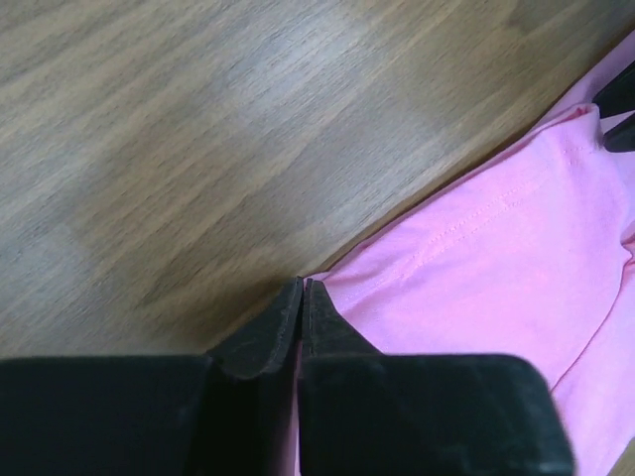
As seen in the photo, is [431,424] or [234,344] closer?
[431,424]

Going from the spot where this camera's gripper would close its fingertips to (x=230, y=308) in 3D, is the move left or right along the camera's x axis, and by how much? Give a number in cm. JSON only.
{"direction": "left", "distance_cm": 2.9}

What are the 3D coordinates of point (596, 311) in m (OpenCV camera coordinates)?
(0.154, 0.038, 0.213)

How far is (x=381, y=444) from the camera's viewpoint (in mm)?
30

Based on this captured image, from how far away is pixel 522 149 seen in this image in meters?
0.178

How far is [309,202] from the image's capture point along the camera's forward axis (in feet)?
0.498

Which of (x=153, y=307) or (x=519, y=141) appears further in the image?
(x=519, y=141)

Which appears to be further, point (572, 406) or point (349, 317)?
point (572, 406)

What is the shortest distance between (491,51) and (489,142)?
39 millimetres

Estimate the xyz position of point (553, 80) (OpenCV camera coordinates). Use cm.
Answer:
(11.2, -7.8, 18.5)

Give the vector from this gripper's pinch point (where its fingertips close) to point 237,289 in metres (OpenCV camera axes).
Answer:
(-0.026, 0.001, -0.001)

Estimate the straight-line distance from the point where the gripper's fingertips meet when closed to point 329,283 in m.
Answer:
0.012

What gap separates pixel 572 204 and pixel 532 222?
1.08 inches

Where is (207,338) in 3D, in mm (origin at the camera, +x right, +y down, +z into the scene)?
(-43, 37, 149)

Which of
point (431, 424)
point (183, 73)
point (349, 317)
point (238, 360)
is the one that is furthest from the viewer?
point (349, 317)

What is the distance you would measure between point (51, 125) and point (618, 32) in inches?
10.02

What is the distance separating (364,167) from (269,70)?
0.051m

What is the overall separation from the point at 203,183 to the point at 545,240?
0.534ft

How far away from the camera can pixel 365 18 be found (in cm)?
14.4

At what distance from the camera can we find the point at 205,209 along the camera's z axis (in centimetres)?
13.8

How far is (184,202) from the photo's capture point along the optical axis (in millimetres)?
134

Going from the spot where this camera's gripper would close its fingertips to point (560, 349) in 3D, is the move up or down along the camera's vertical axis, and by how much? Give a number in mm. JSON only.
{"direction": "down", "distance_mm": 42}

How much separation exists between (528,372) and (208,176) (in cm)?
12.2

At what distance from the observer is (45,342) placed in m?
0.128

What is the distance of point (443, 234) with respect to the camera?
16.9 centimetres

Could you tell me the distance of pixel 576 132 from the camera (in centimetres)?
18.4

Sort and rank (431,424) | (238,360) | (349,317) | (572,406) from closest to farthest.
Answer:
1. (431,424)
2. (238,360)
3. (349,317)
4. (572,406)
